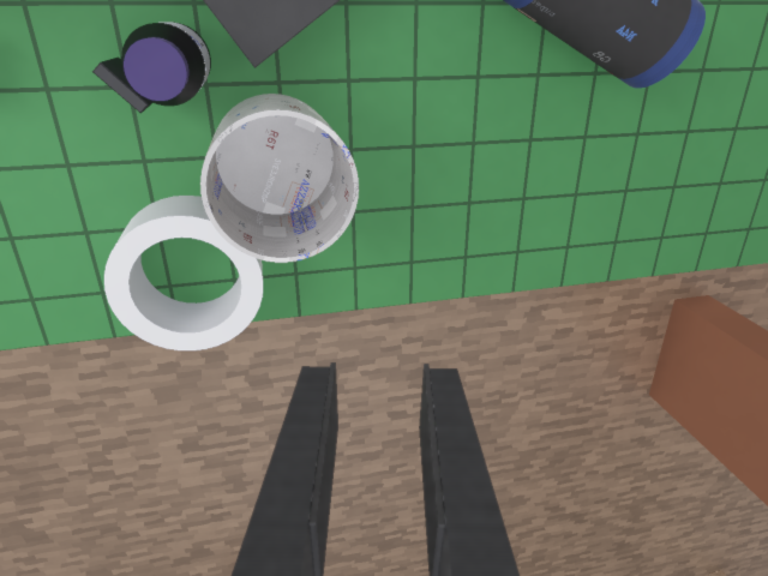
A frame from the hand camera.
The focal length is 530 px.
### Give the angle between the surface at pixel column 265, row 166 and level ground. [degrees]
0

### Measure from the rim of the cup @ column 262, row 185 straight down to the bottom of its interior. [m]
0.08

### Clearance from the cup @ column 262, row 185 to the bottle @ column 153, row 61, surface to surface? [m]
0.02

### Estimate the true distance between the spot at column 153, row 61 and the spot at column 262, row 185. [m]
0.14

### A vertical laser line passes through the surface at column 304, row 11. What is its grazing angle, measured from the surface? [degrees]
90

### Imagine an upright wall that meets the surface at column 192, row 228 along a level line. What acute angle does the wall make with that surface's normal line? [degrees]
0

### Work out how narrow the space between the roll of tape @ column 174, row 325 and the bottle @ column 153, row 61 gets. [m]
0.07

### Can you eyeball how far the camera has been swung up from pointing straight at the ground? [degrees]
29

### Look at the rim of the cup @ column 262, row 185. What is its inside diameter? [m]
0.09

